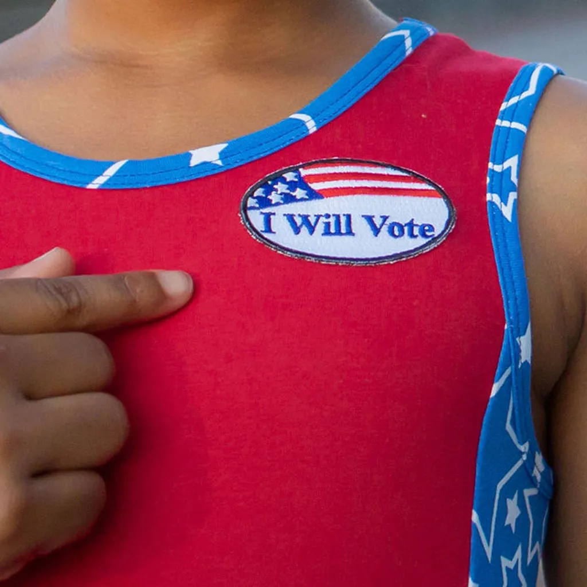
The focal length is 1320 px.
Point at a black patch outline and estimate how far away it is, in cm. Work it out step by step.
Pixel: (342, 259)
Edges: (240, 212), (455, 222)
Size in the image = √((455 - 240)² + (222 - 212)²) = 215 px
True size ≈ 6.5 cm
Distance = focal length × true size / size in the image = 1320 × 6.5 / 215 = 39.9 cm
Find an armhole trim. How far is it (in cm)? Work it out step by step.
Pixel: (513, 254)
Edges: (519, 72), (548, 497)
Size in the image = √((548 - 519)² + (497 - 72)²) = 426 px
True size ≈ 13.1 cm
Distance = focal length × true size / size in the image = 1320 × 13.1 / 426 = 40.6 cm
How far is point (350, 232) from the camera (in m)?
0.398
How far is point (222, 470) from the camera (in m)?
0.385
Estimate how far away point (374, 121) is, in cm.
42.4
